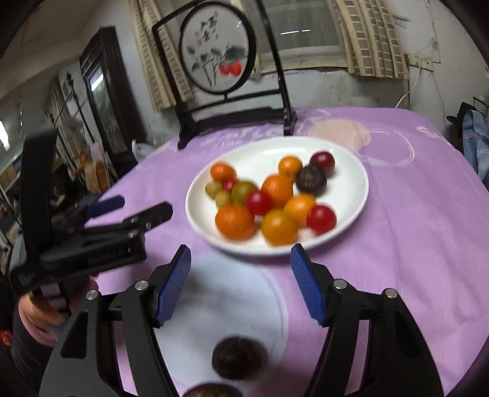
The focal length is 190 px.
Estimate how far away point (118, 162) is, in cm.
159.0
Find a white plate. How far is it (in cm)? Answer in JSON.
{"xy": [253, 162], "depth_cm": 34.5}
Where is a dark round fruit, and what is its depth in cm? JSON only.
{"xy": [238, 358], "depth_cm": 10.4}
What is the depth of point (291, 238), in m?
0.171
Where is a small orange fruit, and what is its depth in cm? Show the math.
Location: (235, 221)
Edge pixels: (214, 220), (255, 224)
Apparent size = sqrt((255 - 214)^2 + (224 - 220)^2) = 41 px
Actual size ≈ 4.4 cm
Depth = focal length * actual size / apparent size = 190 * 4.4 / 41 = 20.4 cm
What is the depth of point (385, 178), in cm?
22.3
